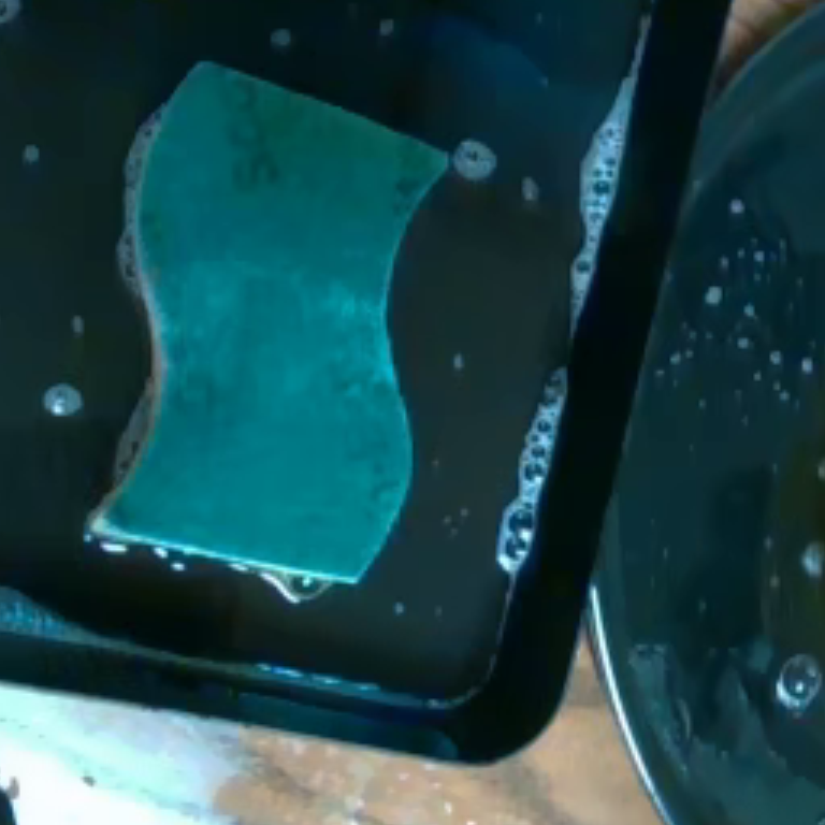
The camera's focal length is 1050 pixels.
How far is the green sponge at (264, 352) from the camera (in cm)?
27.7
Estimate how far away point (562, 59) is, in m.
0.307
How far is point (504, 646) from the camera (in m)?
0.305
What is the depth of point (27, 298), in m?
0.259
